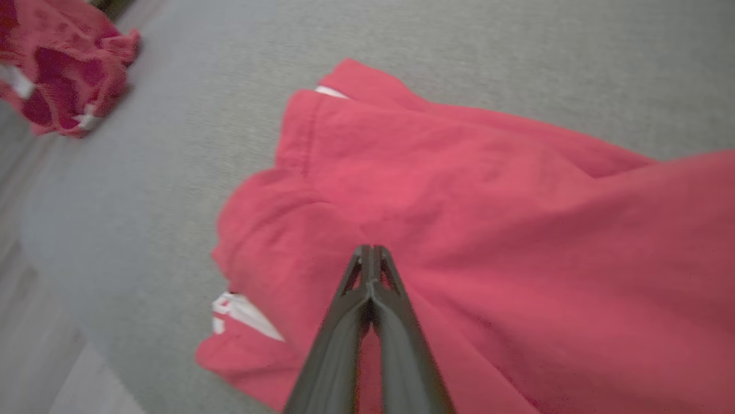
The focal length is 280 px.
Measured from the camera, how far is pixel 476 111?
0.482 ft

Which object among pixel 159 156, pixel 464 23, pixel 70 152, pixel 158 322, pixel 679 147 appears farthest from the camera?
pixel 70 152

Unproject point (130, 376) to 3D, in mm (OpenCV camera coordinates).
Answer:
(-181, 112, 208)

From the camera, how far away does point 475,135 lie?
0.136 meters

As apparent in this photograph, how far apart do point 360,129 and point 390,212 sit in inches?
2.21

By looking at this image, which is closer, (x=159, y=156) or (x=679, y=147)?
(x=679, y=147)

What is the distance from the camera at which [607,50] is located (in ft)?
0.446

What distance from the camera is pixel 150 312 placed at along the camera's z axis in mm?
205

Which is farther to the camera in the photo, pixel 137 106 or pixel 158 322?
pixel 137 106

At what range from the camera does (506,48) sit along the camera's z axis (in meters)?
0.156

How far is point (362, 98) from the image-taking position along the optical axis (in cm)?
17.7

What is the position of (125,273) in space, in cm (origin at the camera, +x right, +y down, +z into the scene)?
(-19.7, 3.6, 22.5)

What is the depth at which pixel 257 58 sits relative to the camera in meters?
0.236

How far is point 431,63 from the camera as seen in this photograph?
169 mm

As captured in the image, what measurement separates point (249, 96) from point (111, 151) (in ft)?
0.600

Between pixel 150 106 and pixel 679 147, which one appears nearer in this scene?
pixel 679 147

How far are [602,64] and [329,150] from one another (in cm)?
14.7

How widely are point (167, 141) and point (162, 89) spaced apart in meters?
0.080

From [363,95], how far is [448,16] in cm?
7.6

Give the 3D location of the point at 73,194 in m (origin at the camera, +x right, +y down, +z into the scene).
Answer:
(-0.319, -0.039, 0.295)

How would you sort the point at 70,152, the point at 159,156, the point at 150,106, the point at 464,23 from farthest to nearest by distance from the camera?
the point at 70,152 → the point at 150,106 → the point at 159,156 → the point at 464,23

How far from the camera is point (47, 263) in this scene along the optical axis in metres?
0.292

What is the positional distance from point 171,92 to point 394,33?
0.735ft
